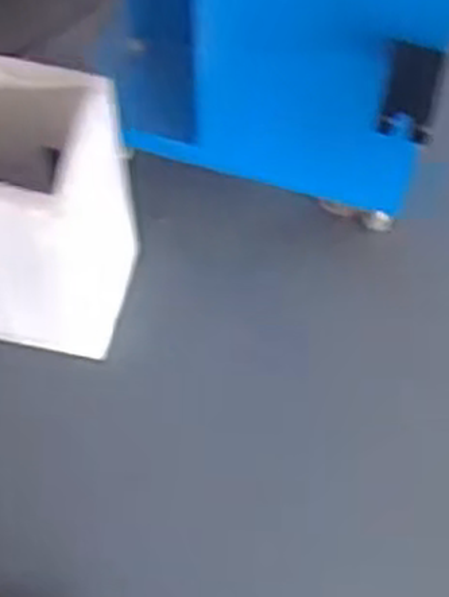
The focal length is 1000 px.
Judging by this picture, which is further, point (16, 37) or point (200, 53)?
point (16, 37)

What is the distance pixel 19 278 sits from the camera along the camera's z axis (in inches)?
53.41

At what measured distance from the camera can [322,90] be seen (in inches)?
55.91

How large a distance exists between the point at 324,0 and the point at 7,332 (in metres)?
0.663

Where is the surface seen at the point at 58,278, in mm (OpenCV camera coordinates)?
(-215, -24, 1323)

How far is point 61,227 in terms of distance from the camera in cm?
124.3

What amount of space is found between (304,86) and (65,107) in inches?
13.27

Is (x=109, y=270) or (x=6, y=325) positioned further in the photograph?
(x=6, y=325)

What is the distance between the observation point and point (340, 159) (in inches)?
59.11

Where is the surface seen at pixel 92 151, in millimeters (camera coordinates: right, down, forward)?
(-170, -187, 1329)

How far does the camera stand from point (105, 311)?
140.2 cm

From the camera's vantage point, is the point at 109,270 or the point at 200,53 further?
the point at 200,53

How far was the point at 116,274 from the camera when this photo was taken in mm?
1335

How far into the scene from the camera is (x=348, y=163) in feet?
4.924

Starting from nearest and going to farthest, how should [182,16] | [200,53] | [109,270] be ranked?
1. [109,270]
2. [200,53]
3. [182,16]

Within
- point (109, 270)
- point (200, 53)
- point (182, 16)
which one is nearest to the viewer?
point (109, 270)

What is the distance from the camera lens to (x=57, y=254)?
1.285 metres

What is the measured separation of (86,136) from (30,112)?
8.3cm

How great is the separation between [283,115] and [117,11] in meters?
0.416

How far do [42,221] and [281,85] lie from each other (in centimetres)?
42.0

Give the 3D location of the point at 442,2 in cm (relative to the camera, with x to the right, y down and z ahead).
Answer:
(26.2, -35.2, 123.2)

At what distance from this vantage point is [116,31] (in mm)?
1728

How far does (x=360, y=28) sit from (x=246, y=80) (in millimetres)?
213
